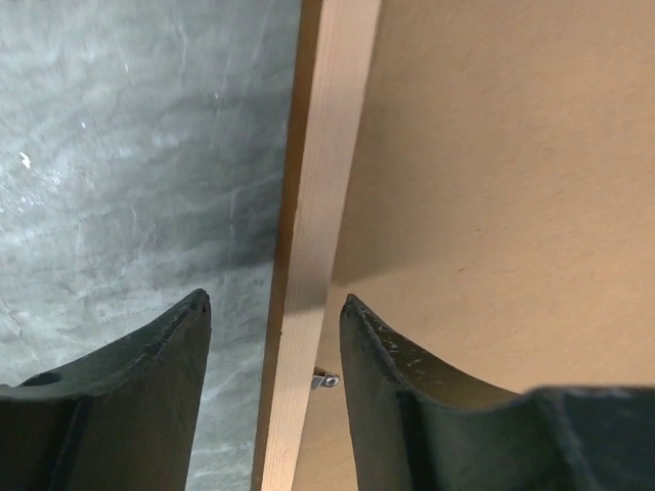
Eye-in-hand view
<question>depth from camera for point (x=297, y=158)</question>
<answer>0.130 metres</answer>
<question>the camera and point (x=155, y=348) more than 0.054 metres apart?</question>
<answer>yes</answer>
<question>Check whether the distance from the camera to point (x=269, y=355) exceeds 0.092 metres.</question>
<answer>yes</answer>
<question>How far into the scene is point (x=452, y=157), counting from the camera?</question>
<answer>0.156 metres</answer>
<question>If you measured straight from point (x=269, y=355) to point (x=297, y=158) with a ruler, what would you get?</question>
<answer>0.084 metres</answer>
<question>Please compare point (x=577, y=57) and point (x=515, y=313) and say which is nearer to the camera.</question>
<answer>point (x=577, y=57)</answer>
